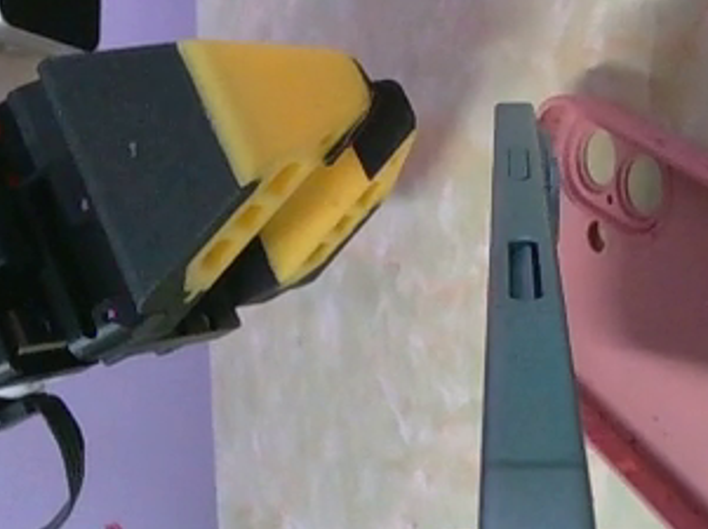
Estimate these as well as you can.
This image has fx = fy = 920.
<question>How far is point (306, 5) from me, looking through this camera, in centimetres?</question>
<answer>Around 41.2 centimetres</answer>
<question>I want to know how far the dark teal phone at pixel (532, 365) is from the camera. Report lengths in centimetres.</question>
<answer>Around 8.2 centimetres</answer>
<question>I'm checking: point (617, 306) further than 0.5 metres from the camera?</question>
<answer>No</answer>
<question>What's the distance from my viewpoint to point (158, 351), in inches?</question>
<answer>Around 10.2 inches</answer>
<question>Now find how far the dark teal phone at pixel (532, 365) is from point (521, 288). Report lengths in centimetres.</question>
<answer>Around 1.4 centimetres</answer>
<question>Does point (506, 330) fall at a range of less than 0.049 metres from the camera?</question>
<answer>No</answer>
